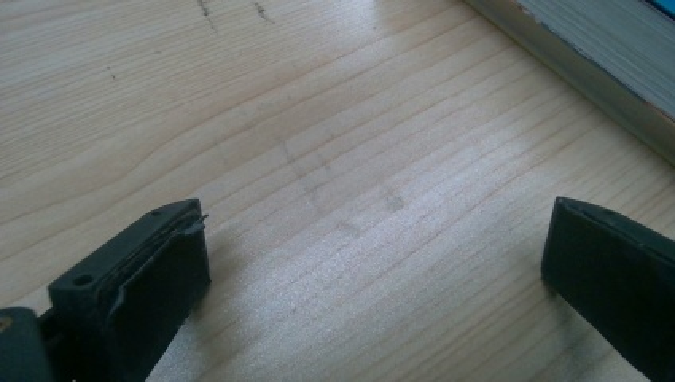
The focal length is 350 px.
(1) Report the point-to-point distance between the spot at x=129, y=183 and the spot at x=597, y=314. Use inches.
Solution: 5.2 inches
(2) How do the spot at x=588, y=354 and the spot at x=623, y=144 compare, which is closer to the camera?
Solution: the spot at x=588, y=354
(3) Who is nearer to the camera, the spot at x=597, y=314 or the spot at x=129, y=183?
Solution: the spot at x=597, y=314
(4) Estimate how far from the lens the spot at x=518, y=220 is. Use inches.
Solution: 4.1 inches
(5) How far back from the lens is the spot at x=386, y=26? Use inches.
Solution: 5.5 inches
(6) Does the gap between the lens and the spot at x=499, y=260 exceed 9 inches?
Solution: no
